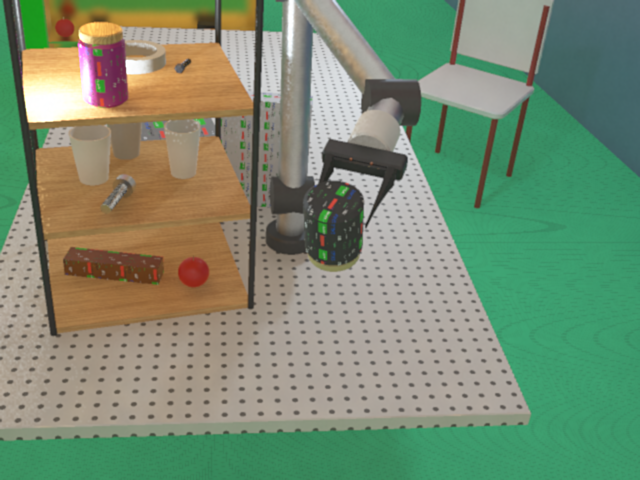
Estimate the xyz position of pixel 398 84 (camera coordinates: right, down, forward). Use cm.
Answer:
(13.2, -26.2, 135.6)

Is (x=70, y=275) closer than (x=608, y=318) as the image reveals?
Yes

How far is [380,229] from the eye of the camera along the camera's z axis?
1.82m

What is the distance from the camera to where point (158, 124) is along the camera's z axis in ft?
6.97

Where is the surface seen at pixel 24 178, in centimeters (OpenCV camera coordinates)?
(-128.9, -26.8, 351.5)

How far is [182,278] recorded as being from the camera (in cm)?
154.5

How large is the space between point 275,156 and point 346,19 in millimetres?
438

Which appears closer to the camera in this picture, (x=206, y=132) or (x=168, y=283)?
(x=168, y=283)

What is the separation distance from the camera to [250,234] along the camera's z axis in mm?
1455

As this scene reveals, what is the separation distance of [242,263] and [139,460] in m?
0.88

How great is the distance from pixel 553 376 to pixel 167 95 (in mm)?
1818

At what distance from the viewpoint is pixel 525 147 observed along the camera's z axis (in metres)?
4.14

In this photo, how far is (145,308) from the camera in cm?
150.6

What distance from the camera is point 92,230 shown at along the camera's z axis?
4.451ft

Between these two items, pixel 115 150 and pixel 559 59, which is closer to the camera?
pixel 115 150

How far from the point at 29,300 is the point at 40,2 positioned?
3.04 metres

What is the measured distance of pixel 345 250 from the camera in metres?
1.16
